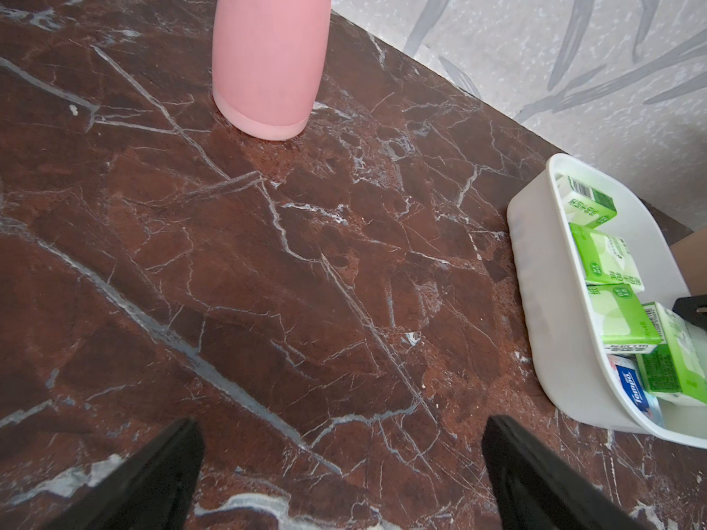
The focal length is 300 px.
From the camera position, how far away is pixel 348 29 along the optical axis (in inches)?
14.46

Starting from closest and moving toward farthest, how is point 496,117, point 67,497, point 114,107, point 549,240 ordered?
point 67,497
point 114,107
point 549,240
point 496,117

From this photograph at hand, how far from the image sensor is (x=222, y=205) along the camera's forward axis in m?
0.208

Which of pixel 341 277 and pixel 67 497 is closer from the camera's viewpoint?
pixel 67 497

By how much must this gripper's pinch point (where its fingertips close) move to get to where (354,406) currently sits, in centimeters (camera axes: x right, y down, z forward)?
(0.4, 3.5, 9.7)

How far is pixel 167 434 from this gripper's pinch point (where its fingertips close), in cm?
5.0

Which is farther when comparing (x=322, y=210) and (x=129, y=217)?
(x=322, y=210)

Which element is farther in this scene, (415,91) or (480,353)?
(415,91)

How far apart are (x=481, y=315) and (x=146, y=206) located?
0.890 ft

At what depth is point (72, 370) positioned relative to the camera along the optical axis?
142 millimetres

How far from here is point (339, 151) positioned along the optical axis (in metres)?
0.278

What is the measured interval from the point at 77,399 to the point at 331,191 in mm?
202

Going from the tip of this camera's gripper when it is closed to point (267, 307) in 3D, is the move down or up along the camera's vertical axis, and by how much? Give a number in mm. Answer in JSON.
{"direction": "up", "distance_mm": 24}

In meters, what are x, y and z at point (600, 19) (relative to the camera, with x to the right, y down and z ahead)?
(0.306, -0.286, 0.380)

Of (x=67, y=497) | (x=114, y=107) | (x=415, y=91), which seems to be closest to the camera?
(x=67, y=497)

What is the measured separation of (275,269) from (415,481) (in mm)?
157

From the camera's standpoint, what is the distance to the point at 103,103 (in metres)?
0.201

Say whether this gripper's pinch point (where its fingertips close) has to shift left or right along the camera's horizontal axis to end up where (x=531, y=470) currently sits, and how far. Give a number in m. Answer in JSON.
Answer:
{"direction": "right", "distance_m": 0.047}

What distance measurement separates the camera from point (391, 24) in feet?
1.336

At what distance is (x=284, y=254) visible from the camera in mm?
213

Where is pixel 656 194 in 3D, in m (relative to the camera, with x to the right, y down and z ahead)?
(0.553, -0.120, 0.565)

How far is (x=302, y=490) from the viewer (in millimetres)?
163

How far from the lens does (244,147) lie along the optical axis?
0.771 ft

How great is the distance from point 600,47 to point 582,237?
286 mm

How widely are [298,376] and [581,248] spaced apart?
0.277 m

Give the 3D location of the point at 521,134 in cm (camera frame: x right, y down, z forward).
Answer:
(24.5, -18.0, 44.4)

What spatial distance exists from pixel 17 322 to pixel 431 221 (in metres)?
0.292
